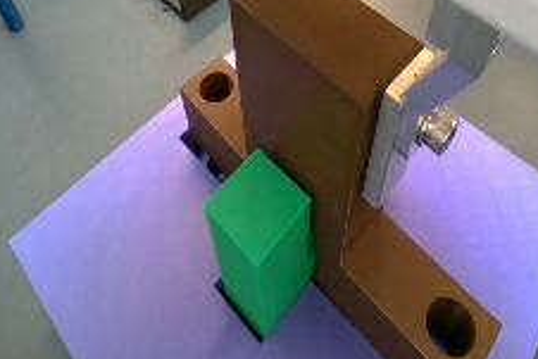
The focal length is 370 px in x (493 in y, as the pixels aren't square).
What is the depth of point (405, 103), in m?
0.11
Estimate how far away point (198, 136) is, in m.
0.23
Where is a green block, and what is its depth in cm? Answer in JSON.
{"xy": [260, 231], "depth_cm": 13.8}
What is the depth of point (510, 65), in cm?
34.2
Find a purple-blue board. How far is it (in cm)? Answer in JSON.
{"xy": [136, 291], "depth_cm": 18.7}
